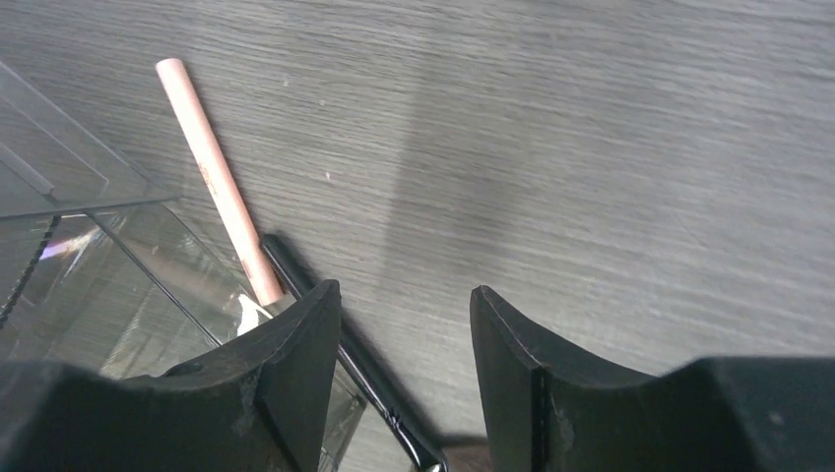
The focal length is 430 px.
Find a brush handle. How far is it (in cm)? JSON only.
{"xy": [172, 73], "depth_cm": 20.7}
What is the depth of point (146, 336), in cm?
24.9
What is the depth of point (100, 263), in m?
0.242
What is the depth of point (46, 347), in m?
0.256
